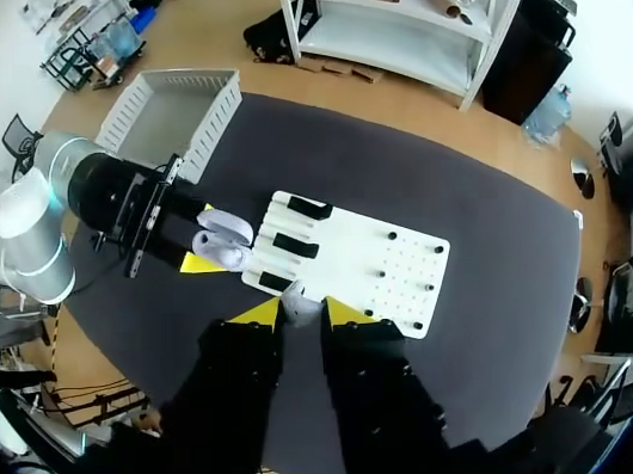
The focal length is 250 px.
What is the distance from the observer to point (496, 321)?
0.336 meters

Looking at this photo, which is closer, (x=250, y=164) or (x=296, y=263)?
(x=296, y=263)

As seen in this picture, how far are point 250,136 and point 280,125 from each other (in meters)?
0.060

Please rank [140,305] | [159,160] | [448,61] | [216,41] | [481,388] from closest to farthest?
1. [481,388]
2. [140,305]
3. [159,160]
4. [448,61]
5. [216,41]

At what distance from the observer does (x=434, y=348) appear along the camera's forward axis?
0.340 m

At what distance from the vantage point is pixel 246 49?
1.480 meters

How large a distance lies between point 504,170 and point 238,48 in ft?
6.783

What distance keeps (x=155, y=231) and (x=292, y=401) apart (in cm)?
31.9

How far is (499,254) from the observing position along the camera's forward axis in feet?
1.173

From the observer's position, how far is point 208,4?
176.3 centimetres

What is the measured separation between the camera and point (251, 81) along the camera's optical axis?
1.393 metres

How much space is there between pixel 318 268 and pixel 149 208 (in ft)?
0.805

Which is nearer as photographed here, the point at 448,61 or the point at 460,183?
the point at 460,183

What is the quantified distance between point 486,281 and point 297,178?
1.208 ft

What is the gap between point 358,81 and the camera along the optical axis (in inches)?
51.78

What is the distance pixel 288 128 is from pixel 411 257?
313 millimetres

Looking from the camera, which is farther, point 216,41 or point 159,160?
point 216,41

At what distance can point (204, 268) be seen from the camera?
207 mm

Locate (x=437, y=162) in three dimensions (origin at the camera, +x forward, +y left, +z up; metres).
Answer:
(0.399, -0.217, 0.127)

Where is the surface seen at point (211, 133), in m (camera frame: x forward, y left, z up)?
(0.410, 0.194, 0.188)

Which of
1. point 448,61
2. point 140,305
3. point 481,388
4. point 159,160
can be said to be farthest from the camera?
point 448,61

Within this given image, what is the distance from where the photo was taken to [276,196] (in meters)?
0.401

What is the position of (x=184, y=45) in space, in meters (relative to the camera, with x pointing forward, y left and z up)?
(1.602, 1.238, 1.742)
